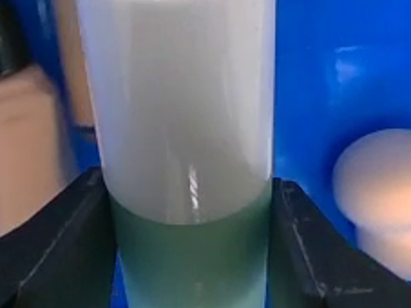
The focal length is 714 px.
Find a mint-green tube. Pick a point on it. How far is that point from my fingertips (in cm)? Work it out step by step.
Where the fingertips would meet: pixel (188, 191), depth ≈ 14.9 cm
Mint-green tube: pixel (176, 126), depth ≈ 10.5 cm
Ahead = object depth - fingertip depth = 10.5 - 14.9 = -4.4 cm
Right of the fingertips ≈ 0.0 cm
Down from the fingertips ≈ -1.5 cm
Straight-line distance = sqrt(ahead^2 + right^2 + down^2) = sqrt((-4.4)^2 + 0.0^2 + (-1.5)^2) = 4.6 cm
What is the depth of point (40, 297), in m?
0.086
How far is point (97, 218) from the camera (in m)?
0.123
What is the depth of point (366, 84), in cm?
24.7
